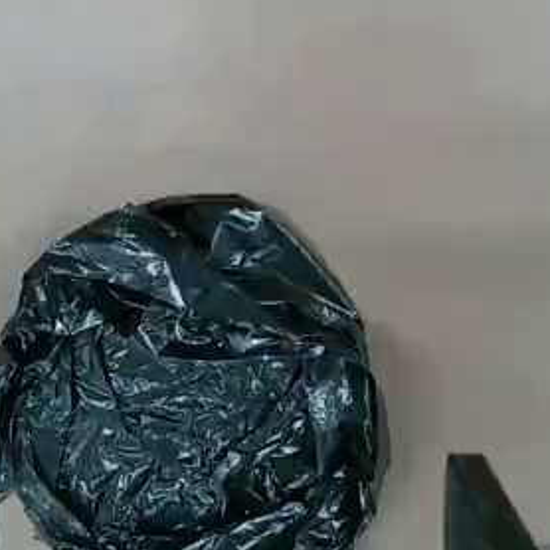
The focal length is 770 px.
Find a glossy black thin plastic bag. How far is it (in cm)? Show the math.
Location: (175, 404)
Edges: (23, 288), (357, 537)
Apparent size = √((357 − 23)² + (537 − 288)²) = 417 px
Real size ≈ 32.8 cm
Distance = focal length × real size / apparent size = 770 × 32.8 / 417 = 60.6 cm
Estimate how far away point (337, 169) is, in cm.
61.1
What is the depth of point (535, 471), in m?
0.654
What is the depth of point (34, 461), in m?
0.659
